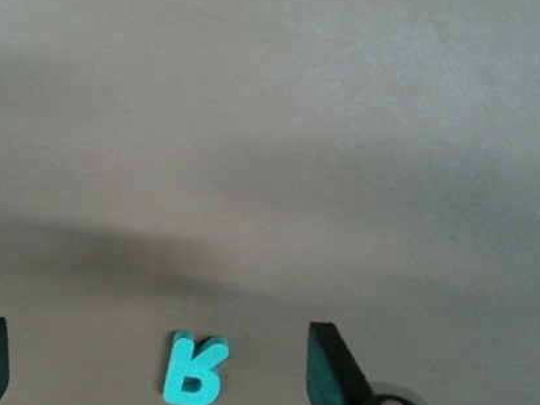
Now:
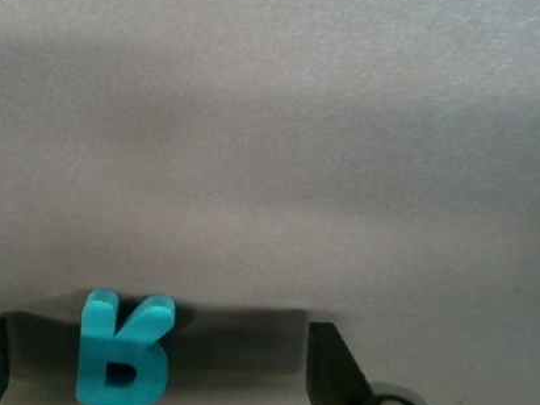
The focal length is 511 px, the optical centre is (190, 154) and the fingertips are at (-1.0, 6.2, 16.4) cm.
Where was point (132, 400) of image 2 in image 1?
[197, 399]
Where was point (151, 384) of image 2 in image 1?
[211, 390]
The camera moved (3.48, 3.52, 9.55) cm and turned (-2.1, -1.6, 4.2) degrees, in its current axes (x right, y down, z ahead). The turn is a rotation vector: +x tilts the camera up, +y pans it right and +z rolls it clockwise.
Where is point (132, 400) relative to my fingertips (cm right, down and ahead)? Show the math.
In image 1: (197, 399)
Lens distortion: small
Corrected for the turn = (197, 399) rotated by (2.1, 1.6, -4.2) degrees = (228, 375)
Shift in x = 228 − 132 = 96 px
Pixels from centre = 228 − 190 = 38 px
Depth = (focal length × move right − pixels from centre × move ahead) ÷ shift = (511 × 3.48 − 38 × 9.55) ÷ 96 = (1778.28 − 362.9) ÷ 96 = 1415.38 ÷ 96 = 14.7 cm
Right of the camera = (x − centre x) × depth ÷ focal length = (132 − 190) × 14.7 ÷ 511 = -1.7 cm
Down from the camera = (y − centre y) × depth ÷ focal length = (400 − 154) × 14.7 ÷ 511 = 7.1 cm
From the fingertips = (right, down, depth) − fingertips = (-1.7, 7.1, 14.7) − (-1.0, 6.2, 16.4) = (-0.7, 0.9, -1.7) cm
Is that point where the fingertips would close? yes
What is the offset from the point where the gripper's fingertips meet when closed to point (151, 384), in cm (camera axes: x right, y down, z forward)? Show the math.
In image 1: (211, 390)
Lens distortion: small
Corrected for the turn = (211, 390) rotated by (2.1, 1.6, -4.2) degrees = (241, 365)
Shift in x = 241 − 151 = 90 px
Pixels from centre = 241 − 190 = 51 px
Depth = (focal length × move right − pixels from centre × move ahead) ÷ shift = (511 × 3.48 − 51 × 9.55) ÷ 90 = (1778.28 − 487.05) ÷ 90 = 1291.23 ÷ 90 = 14.3 cm
Right of the camera = (x − centre x) × depth ÷ focal length = (151 − 190) × 14.3 ÷ 511 = -1.1 cm
Down from the camera = (y − centre y) × depth ÷ focal length = (384 − 154) × 14.3 ÷ 511 = 6.4 cm
From the fingertips = (right, down, depth) − fingertips = (-1.1, 6.4, 14.3) − (-1.0, 6.2, 16.4) = (-0.1, 0.2, -2.1) cm
Is that point where the fingertips would close? yes
